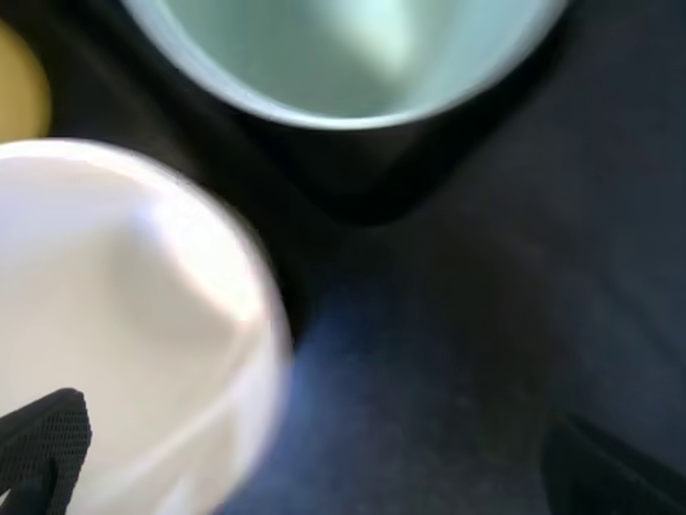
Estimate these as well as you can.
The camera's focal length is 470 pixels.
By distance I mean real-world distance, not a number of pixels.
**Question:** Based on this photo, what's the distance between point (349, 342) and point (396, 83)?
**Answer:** 94 mm

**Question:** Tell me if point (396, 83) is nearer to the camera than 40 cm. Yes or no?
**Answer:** yes

